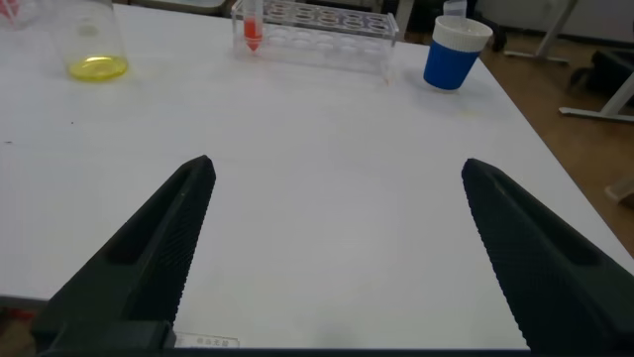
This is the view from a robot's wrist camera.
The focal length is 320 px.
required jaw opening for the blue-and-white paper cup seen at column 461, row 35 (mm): 63
